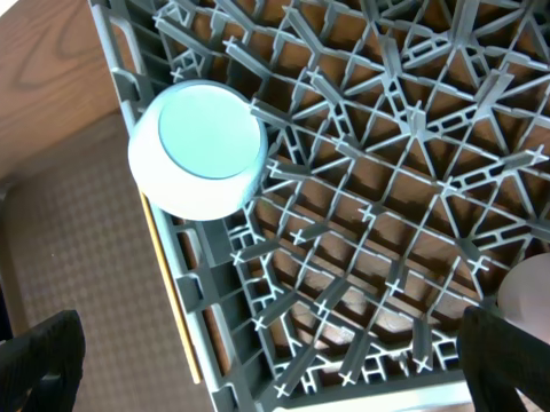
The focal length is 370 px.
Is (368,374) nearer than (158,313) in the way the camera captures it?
Yes

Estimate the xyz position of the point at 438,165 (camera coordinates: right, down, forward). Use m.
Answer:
(0.139, -0.035, 0.314)

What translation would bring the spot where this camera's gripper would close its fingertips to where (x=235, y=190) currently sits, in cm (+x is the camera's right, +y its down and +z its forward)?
(-3.1, -4.7, 20.3)

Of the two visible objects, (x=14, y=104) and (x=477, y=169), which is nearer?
(x=477, y=169)

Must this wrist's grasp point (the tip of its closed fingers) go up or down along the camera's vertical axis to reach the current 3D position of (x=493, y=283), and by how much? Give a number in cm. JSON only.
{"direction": "down", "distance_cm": 2.9}

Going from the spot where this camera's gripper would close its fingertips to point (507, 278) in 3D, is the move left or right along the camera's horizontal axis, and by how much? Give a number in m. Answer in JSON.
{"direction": "right", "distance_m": 0.178}

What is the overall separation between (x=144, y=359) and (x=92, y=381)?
0.316ft

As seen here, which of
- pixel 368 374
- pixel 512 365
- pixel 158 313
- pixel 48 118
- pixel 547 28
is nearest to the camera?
pixel 512 365

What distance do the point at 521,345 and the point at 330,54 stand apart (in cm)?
31.6

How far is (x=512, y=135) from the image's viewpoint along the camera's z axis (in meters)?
0.294

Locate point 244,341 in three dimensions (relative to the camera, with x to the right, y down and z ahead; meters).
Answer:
(-0.029, 0.129, 0.355)

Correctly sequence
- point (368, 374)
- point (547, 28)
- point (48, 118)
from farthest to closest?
point (48, 118) → point (368, 374) → point (547, 28)

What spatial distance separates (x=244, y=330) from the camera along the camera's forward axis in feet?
1.180

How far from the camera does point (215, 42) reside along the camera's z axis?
0.386 metres

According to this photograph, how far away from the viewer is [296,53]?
358 mm

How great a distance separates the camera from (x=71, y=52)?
0.475 metres

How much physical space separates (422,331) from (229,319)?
16.8cm

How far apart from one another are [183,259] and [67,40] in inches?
14.27

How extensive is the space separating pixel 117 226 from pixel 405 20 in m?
0.381

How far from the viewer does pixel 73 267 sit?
482 mm

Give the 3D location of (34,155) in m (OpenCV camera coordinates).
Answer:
(-0.329, -0.070, 0.506)

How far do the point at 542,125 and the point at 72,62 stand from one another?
1.703 ft

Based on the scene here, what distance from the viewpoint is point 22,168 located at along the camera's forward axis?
0.514 metres

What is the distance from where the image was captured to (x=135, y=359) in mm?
450

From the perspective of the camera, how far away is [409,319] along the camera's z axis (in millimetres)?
330

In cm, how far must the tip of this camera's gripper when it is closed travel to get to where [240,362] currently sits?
26.0

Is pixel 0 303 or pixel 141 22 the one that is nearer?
pixel 141 22
